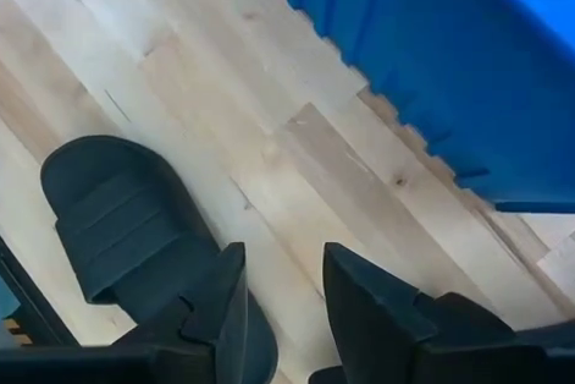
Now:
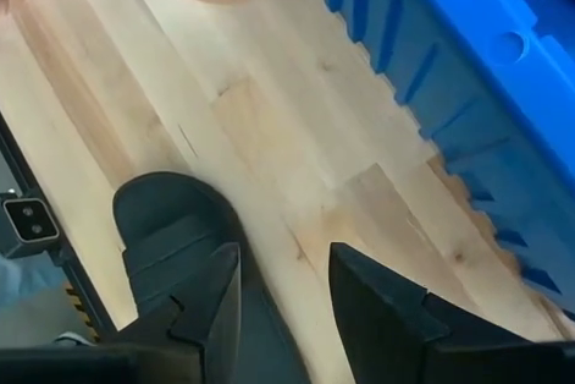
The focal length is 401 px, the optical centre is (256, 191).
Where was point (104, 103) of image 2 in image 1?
[22, 78]
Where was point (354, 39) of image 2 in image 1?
out of view
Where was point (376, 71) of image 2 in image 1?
[294, 8]
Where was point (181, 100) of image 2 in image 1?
[105, 65]
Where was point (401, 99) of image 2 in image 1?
[320, 31]
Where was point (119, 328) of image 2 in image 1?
[61, 316]
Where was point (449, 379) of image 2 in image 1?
on the gripper
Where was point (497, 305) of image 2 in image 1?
[441, 222]
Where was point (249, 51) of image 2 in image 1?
[171, 9]
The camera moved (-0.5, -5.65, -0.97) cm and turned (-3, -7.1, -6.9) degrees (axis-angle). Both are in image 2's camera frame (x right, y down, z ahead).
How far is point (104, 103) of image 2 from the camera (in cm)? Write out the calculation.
In image 1: (22, 78)
Lens distortion: small
Without the rotation = (22, 78) rotated by (3, 7.1, 6.9) degrees = (96, 39)
Shift in y = 39 − 103 = -64 px
Pixels from centre = 39 − 191 = -152 px
Depth = (focal length × move down − pixels from centre × move ahead) / shift = (401 × (-5.65) − (-152) × (-0.97)) / (-64) = (-2265.65 − 147.44) / (-64) = -2413.09 / (-64) = 37.7 cm
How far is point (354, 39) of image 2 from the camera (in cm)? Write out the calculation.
In image 1: out of view, so can't triangulate
Estimated depth ≈ 31.4 cm
